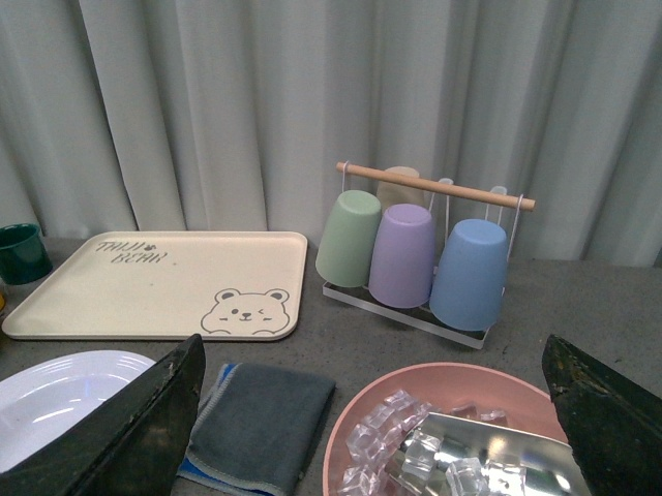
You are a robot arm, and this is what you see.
Is point x=308, y=459 more in the foreground than point x=399, y=229?
Yes
What distance is there between point x=295, y=254 and point x=242, y=273? Use a full sentence.
A straight line from point x=295, y=254 to point x=242, y=273 would be 9.5 cm long.
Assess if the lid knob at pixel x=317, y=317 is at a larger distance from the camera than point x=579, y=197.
I can't find the lid knob in this picture.
Let me know whether the cup rack at pixel x=455, y=190 is farther from the camera than 90 cm.
No
